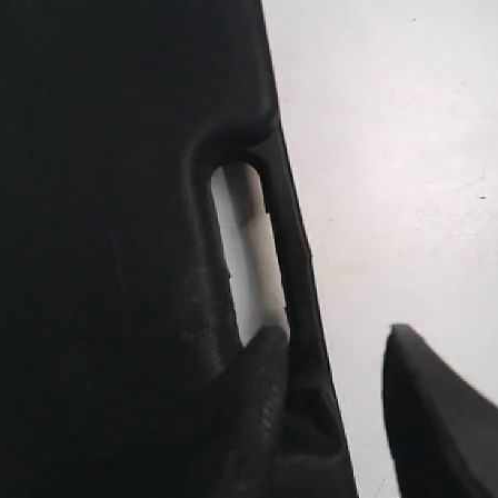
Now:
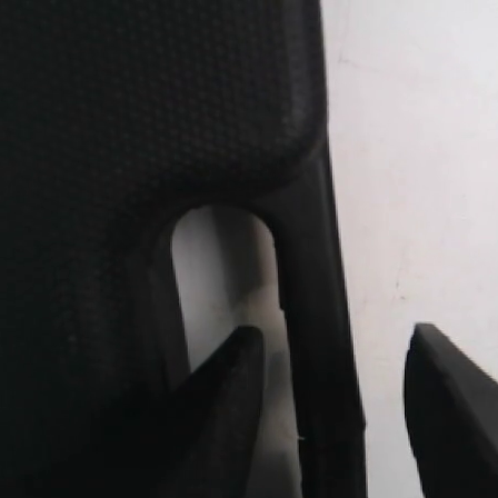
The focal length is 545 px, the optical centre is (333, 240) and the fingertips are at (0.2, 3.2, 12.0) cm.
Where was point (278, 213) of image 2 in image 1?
[264, 157]
